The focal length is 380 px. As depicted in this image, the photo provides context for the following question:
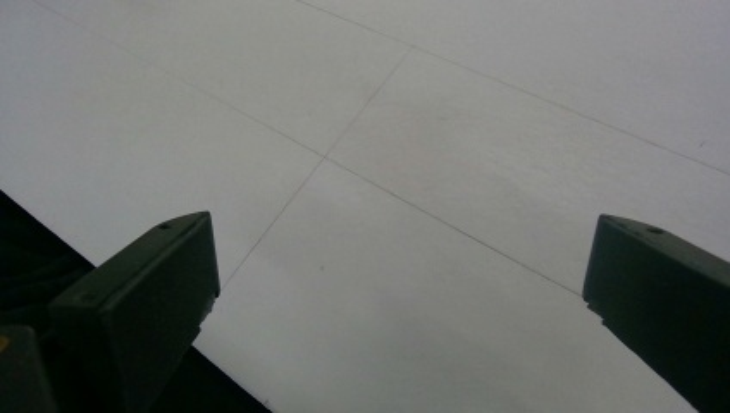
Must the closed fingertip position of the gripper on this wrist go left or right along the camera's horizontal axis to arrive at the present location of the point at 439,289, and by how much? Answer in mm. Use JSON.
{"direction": "right", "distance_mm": 25}

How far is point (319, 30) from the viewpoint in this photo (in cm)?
24.0

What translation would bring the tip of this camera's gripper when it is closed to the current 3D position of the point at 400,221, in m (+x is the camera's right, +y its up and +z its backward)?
(0.009, -0.001, -0.071)

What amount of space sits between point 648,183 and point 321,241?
0.532 ft

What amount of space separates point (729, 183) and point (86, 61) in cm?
37.2

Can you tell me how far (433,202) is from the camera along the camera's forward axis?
7.32 inches

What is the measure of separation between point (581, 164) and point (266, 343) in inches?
6.89

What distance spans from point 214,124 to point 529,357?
0.199 metres

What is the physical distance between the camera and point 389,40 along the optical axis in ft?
0.762

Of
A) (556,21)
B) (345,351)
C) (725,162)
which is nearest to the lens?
(345,351)

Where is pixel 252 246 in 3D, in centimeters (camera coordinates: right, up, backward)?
(-5.5, -2.0, -18.3)

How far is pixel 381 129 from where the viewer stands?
0.206 metres

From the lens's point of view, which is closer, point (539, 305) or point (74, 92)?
point (539, 305)

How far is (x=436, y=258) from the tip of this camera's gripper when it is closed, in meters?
0.069

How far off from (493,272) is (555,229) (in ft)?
0.122

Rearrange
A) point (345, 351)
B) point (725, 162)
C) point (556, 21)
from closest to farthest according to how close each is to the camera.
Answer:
point (345, 351) → point (725, 162) → point (556, 21)

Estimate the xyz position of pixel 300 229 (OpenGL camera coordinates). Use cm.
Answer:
(-3.2, -1.2, -18.5)

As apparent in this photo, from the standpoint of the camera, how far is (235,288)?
17.6 centimetres

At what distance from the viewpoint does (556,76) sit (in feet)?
0.695

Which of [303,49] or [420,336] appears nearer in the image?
[420,336]

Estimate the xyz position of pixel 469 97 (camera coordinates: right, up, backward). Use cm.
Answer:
(5.9, 6.1, -21.1)

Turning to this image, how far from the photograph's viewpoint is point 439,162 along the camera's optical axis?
19.5 cm

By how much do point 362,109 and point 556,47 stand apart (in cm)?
12.2

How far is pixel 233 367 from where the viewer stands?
0.530 ft

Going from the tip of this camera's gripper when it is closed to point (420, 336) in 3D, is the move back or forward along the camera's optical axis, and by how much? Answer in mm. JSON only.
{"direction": "forward", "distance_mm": 49}

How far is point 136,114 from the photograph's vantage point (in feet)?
0.730
